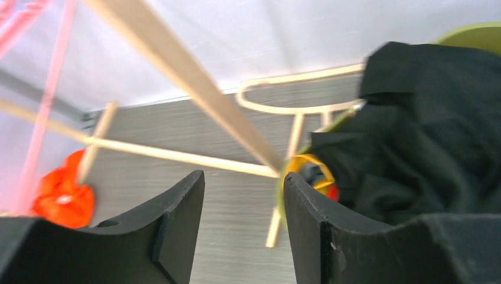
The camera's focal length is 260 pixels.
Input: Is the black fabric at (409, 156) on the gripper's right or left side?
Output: Right.
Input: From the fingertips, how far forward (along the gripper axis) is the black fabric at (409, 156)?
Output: 79 millimetres.
